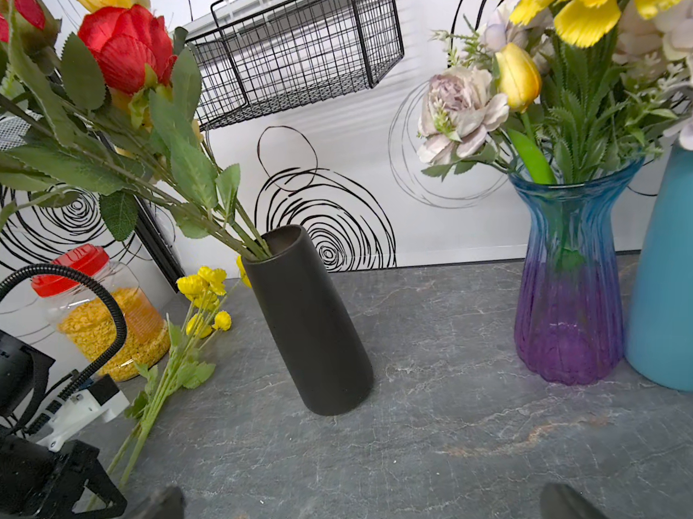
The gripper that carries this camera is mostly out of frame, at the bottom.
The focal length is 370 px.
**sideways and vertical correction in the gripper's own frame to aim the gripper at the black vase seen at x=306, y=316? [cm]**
Move the gripper 6.2cm left and 10.3cm down.

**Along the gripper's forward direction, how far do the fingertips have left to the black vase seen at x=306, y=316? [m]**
Something like 0.268m.

